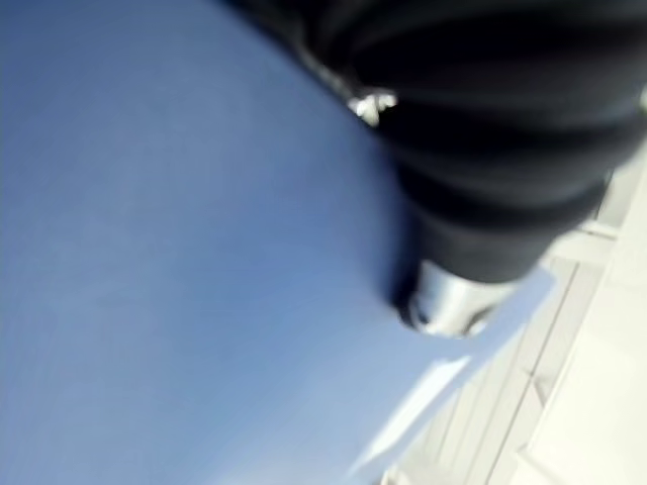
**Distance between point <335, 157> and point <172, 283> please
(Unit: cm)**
4.7 cm

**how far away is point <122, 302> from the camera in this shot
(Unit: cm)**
6.7 cm

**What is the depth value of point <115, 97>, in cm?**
5.2 cm

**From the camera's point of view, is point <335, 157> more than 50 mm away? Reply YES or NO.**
YES

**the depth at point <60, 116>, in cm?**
4.9 cm

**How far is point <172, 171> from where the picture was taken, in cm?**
6.2 cm

